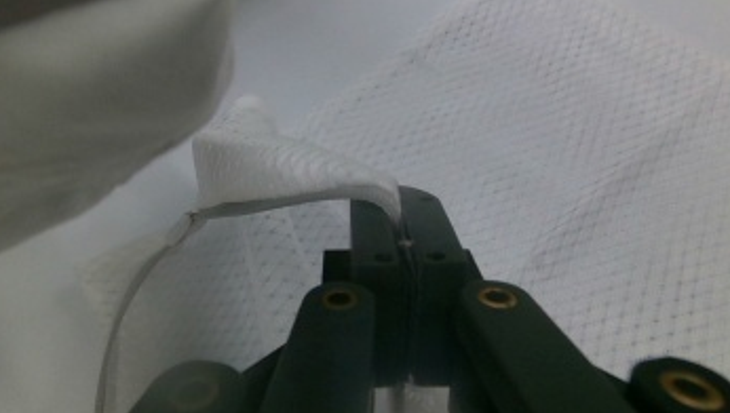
Input: How far apart are the surface at x=190, y=205 and the surface at x=184, y=340 in real space, point to point? (Unit: centimetres) Answer in JSON.
Output: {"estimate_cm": 7.1}
Input: The surface at x=665, y=167 and the surface at x=543, y=346: which one is nearer to the camera? Answer in JSON.
Output: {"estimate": "surface at x=543, y=346"}
Input: I'd like the distance from the camera to the surface at x=391, y=45. (Unit: centimetres) Answer in JSON.
Output: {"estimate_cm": 27.3}
Input: How far is the surface at x=184, y=340 from me, looking through this camera? (Unit: centimetres) Answer in JSON.
Output: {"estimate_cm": 20.9}
Input: Between the surface at x=720, y=163 and the surface at x=517, y=22, which is nearer the lens? Answer in JSON.
Output: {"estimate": "surface at x=720, y=163"}
Input: How far is the surface at x=190, y=205 from where the picture was taken? (Unit: centimetres) Answer in JSON.
Output: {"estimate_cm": 24.2}
Input: How long would a straight line from the surface at x=543, y=346 to the surface at x=517, y=22 be? (Unit: centimetres) Answer in JSON.
Output: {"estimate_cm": 25.0}
